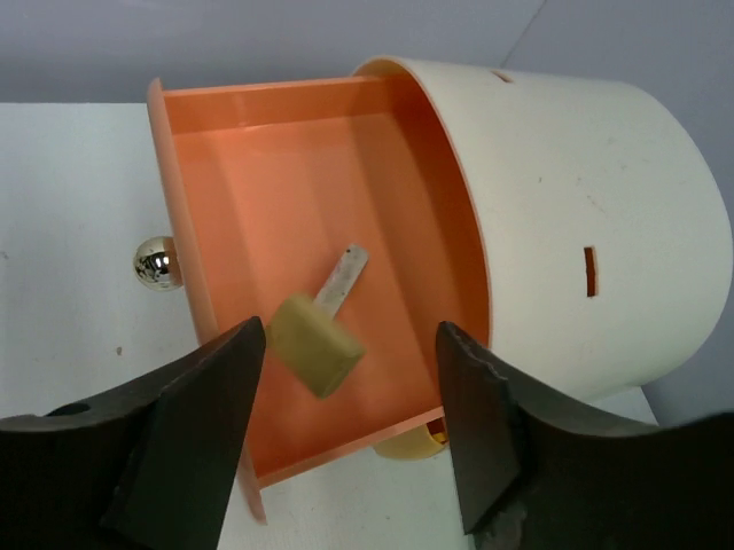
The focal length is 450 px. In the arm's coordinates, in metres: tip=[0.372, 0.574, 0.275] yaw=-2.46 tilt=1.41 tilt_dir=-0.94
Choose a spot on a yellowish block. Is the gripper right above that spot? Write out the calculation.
Yellowish block: pixel (315, 356)
Where the gripper would land: (333, 350)
Error right in the picture ≈ -0.006 m
Error up in the picture ≈ -0.001 m
Picture right, in the arm's axes = (cos(yaw), sin(yaw)) = (cos(-2.46), sin(-2.46)) = (-0.777, -0.630)
Picture up, in the arm's axes = (-sin(yaw), cos(yaw)) = (0.630, -0.777)
Move = error right * picture right + error up * picture up = -0.006 * (-0.777, -0.630) + (-0.001) * (0.630, -0.777) = (0.004, 0.005) m
New position = tip + move = (0.372, 0.574) + (0.004, 0.005) = (0.376, 0.579) m
Length of the move = sqrt(0.004^2 + 0.005^2) = 0.006 m
Lined up (within 0.02 m)? 0.006 < 0.02, so yes
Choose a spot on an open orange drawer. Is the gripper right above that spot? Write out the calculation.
Open orange drawer: pixel (231, 172)
Where the gripper would land: (333, 350)
Error right in the picture ≈ -0.050 m
Error up in the picture ≈ 0.105 m
Picture right, in the arm's axes = (cos(yaw), sin(yaw)) = (cos(-2.46), sin(-2.46)) = (-0.777, -0.630)
Picture up, in the arm's axes = (-sin(yaw), cos(yaw)) = (0.630, -0.777)
Move = error right * picture right + error up * picture up = -0.050 * (-0.777, -0.630) + 0.105 * (0.630, -0.777) = (0.105, -0.050) m
New position = tip + move = (0.372, 0.574) + (0.105, -0.050) = (0.477, 0.524) m
Length of the move = sqrt(0.105^2 + (-0.050)^2) = 0.116 m
Lined up (within 0.02 m)? 0.116 >= 0.02, so no
